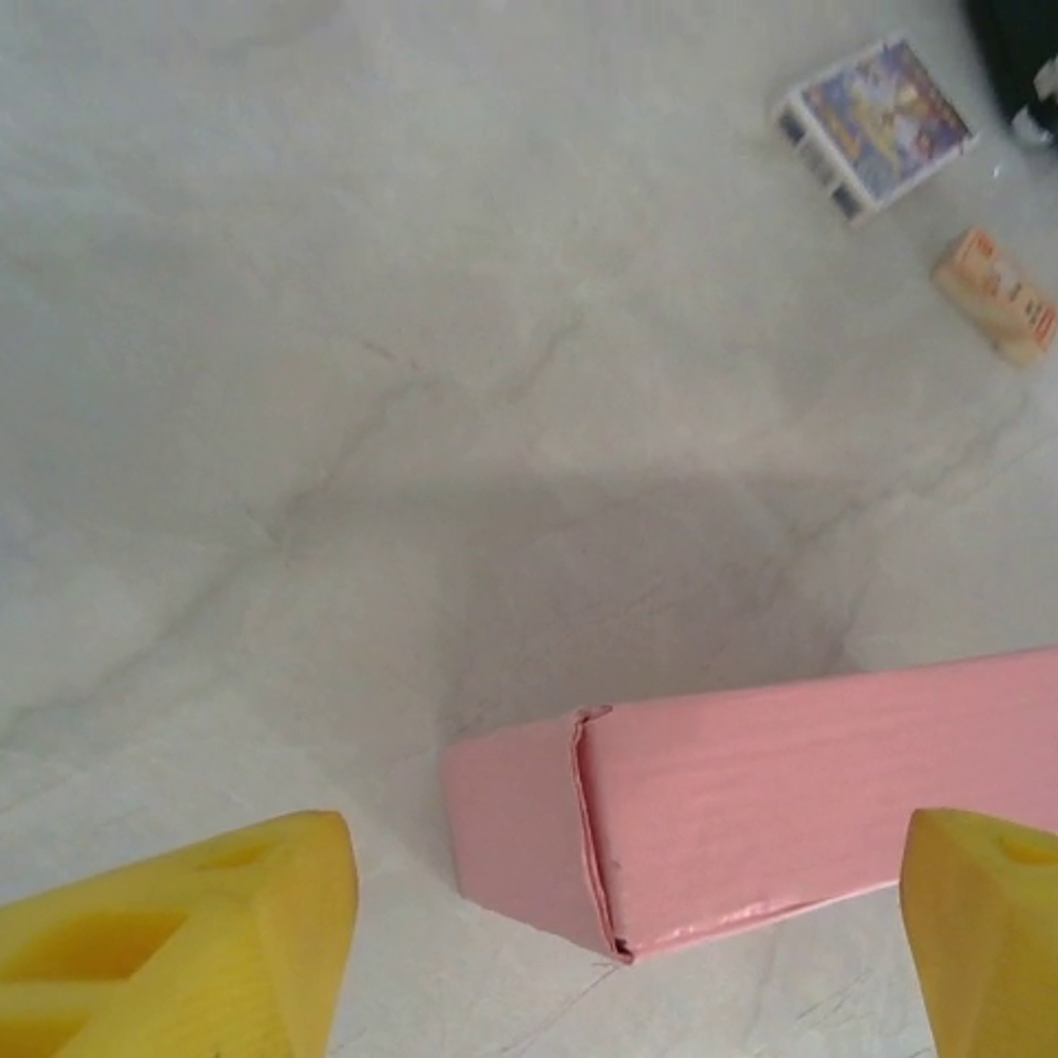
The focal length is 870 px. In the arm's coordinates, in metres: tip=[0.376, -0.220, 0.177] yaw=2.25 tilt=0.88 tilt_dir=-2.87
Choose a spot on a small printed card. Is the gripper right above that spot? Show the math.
Small printed card: pixel (876, 122)
Going straight down, the gripper lands at: (368, 842)
Gap right in the image ≈ 0.177 m
Gap up in the image ≈ 0.280 m
Image right, in the arm's axes = (cos(yaw), sin(yaw)) = (cos(2.25), sin(2.25)) = (-0.628, 0.778)
Image up, in the arm's axes = (-sin(yaw), cos(yaw)) = (-0.778, -0.628)
Move = gap right * image right + gap up * image up = 0.177 * (-0.628, 0.778) + 0.280 * (-0.778, -0.628) = (-0.329, -0.038) m
Goal = tip + move = (0.376, -0.220) + (-0.329, -0.038) = (0.047, -0.258) m
Distance to move = sqrt((-0.329)^2 + (-0.038)^2) = 0.331 m
Lined up (within 0.02 m)? 0.331 >= 0.02, so no
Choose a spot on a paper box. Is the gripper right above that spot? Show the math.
Paper box: pixel (810, 783)
Going straight down, the gripper lands at: (368, 842)
Gap right in the image ≈ 0.064 m
Gap up in the image ≈ 0.010 m
Image right, in the arm's axes = (cos(yaw), sin(yaw)) = (cos(2.25), sin(2.25)) = (-0.628, 0.778)
Image up, in the arm's axes = (-sin(yaw), cos(yaw)) = (-0.778, -0.628)
Move = gap right * image right + gap up * image up = 0.064 * (-0.628, 0.778) + 0.010 * (-0.778, -0.628) = (-0.048, 0.044) m
Goal = tip + move = (0.376, -0.220) + (-0.048, 0.044) = (0.328, -0.176) m
Distance to move = sqrt((-0.048)^2 + 0.044^2) = 0.065 m
Lined up (within 0.02 m)? 0.065 >= 0.02, so no
